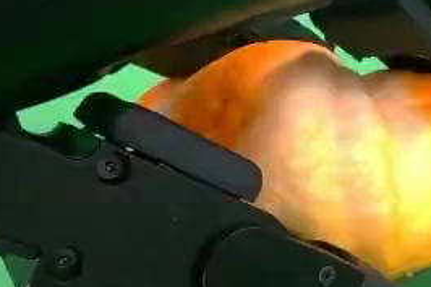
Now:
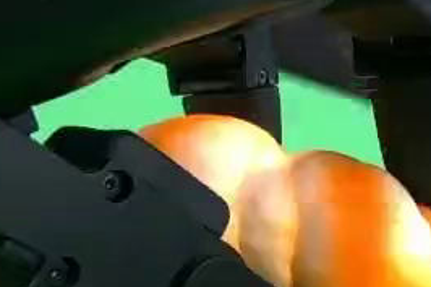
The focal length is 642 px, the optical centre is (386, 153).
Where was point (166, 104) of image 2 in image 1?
out of view
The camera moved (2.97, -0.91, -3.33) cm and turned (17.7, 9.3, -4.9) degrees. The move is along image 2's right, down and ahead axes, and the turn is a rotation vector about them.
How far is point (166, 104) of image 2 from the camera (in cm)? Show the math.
Match in image 1: out of view, so can't triangulate
Depth: about 48.8 cm
